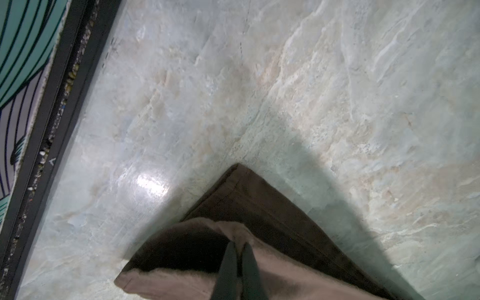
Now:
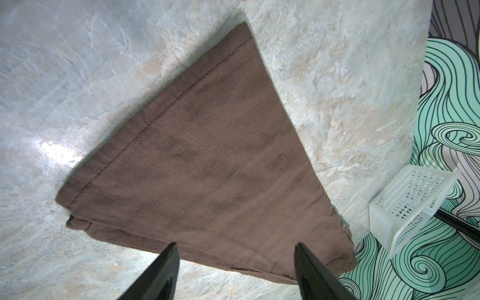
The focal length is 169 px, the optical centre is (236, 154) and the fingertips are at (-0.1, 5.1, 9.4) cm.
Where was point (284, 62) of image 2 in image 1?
[290, 165]
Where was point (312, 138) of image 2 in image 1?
[346, 213]
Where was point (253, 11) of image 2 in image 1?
[248, 143]
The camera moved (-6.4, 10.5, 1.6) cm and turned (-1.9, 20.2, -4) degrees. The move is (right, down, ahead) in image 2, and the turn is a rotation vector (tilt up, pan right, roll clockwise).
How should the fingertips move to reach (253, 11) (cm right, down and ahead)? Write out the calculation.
In image 1: (248, 143)
Lens distortion: small
With the camera's turn undone = (248, 143) rotated by (1.9, -20.2, 4) degrees = (188, 136)
Disparity in y = 136 - 11 = 125 px
Pixels from centre = 136 - 154 = -18 px
Depth = (focal length · move down - pixels from centre · move ahead) / disparity = (169 · 10.5 - (-18) · 1.6) / 125 = (1774.5 - (-28.8)) / 125 = 1803.3 / 125 = 14.4 cm
Right of the camera ≈ 1.5 cm
Down from the camera ≈ -11.4 cm
Offset = (right, down, depth) - fingertips = (1.5, -11.4, 14.4) - (-0.1, 5.1, 9.4) = (1.6, -16.5, 5.0) cm
Between the fingers? no
